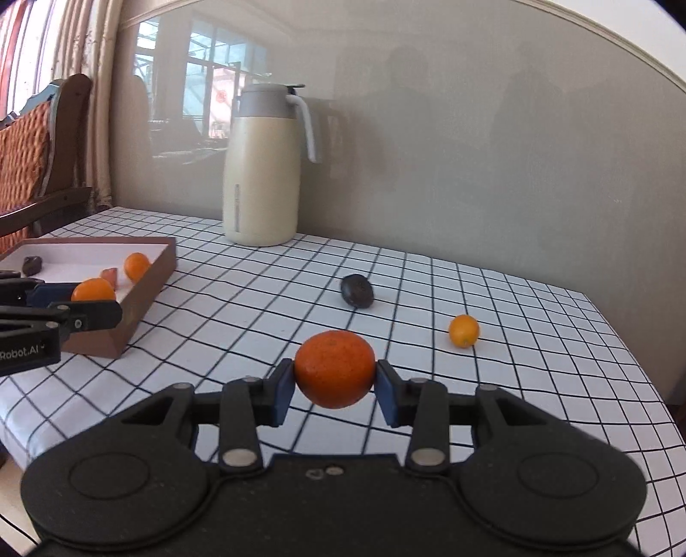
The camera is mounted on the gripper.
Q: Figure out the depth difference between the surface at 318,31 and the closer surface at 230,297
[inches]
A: 3.4 in
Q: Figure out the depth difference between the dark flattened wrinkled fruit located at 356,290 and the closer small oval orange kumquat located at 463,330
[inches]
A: 2.2 in
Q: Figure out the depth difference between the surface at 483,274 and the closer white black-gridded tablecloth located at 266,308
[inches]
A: 6.2 in
